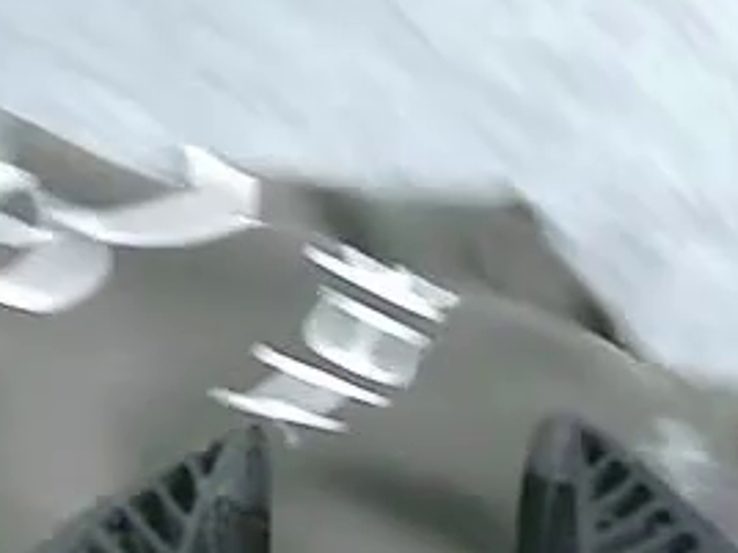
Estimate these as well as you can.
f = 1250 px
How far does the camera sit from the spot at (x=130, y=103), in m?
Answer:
0.304
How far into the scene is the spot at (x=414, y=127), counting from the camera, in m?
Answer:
0.296
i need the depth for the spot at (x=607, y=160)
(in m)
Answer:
0.288
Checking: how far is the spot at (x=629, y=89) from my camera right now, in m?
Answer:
0.296
